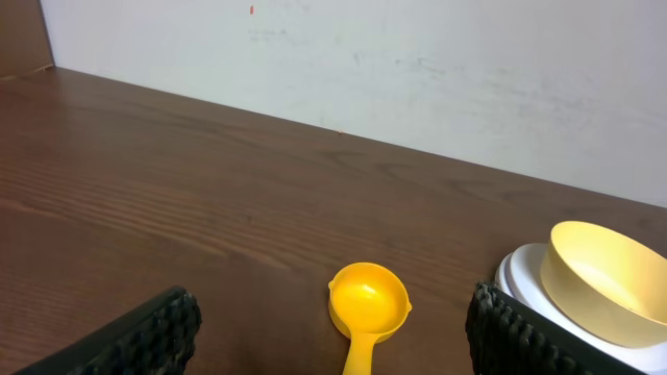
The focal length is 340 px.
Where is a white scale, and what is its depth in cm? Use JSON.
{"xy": [517, 274], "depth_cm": 32.6}
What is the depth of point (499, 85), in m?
0.553
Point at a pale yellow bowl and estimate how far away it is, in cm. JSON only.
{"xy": [602, 272], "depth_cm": 33.0}
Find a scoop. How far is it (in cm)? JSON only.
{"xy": [369, 303], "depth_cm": 29.3}
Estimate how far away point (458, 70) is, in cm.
54.6
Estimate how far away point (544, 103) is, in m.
0.561
